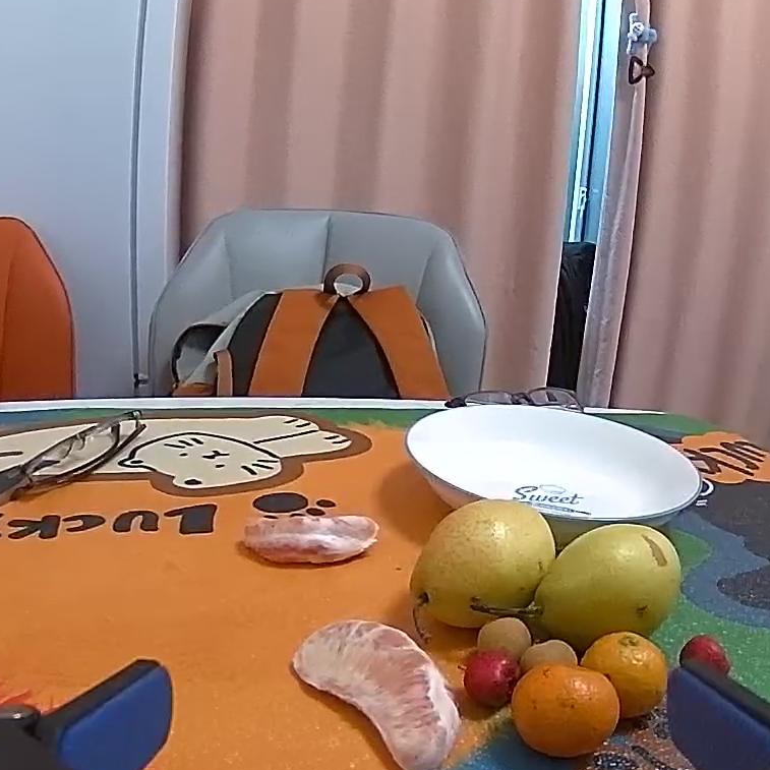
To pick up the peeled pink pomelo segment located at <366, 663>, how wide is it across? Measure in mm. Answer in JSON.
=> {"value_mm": 37}
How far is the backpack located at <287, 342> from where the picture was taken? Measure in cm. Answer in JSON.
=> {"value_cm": 93.1}
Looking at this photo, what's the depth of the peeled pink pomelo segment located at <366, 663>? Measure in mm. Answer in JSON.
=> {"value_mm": 317}
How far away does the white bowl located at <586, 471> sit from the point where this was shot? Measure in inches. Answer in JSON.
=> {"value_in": 22.0}
